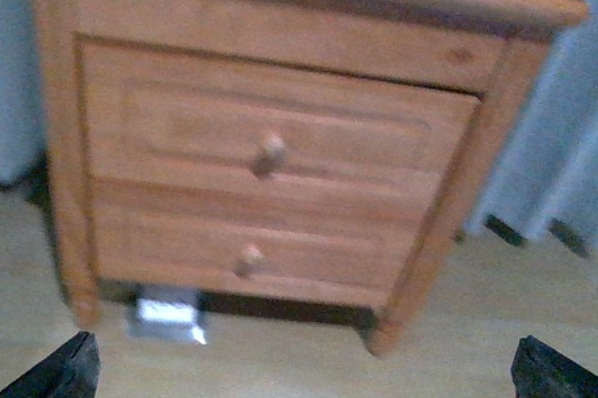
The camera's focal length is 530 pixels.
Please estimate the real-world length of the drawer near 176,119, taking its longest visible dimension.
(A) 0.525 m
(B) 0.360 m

(B) 0.360 m

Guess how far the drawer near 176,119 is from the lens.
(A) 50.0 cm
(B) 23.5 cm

(A) 50.0 cm

